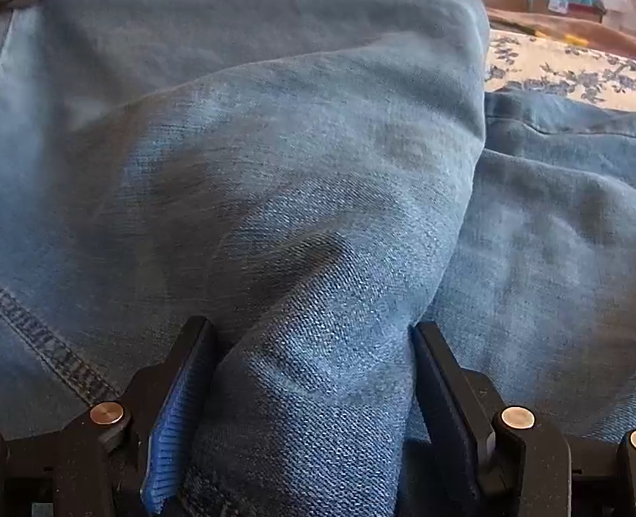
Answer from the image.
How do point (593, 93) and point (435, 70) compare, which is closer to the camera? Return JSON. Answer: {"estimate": "point (435, 70)"}
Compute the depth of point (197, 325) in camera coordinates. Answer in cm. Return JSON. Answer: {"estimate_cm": 10.4}
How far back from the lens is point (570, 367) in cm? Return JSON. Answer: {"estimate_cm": 13.0}
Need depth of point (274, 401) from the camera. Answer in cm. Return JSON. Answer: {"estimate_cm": 8.6}
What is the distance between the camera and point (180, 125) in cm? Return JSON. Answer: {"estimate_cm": 15.2}
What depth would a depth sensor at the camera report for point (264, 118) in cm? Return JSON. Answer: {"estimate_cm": 14.6}
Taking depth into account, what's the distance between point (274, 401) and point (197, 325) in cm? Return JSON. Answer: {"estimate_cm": 3.0}
